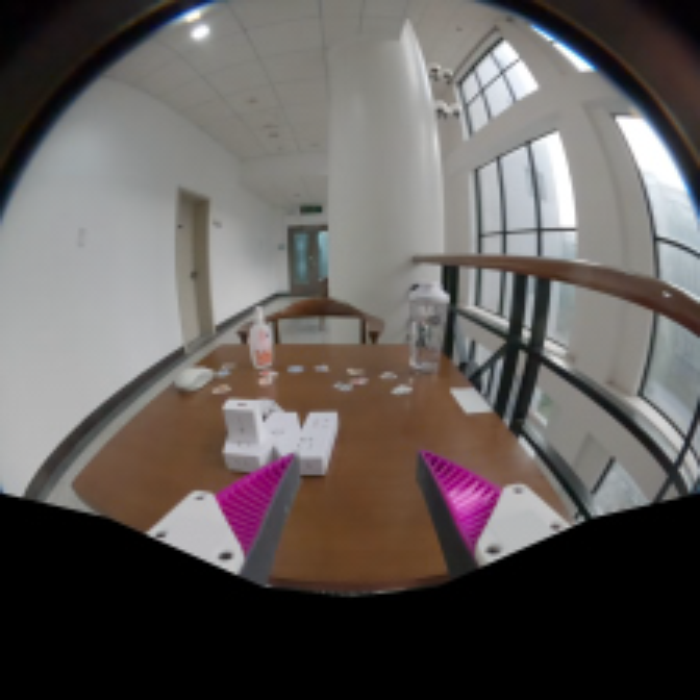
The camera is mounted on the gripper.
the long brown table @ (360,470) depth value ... 327 millimetres
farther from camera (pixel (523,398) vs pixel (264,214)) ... pixel (264,214)
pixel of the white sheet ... (473,401)
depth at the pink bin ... not visible
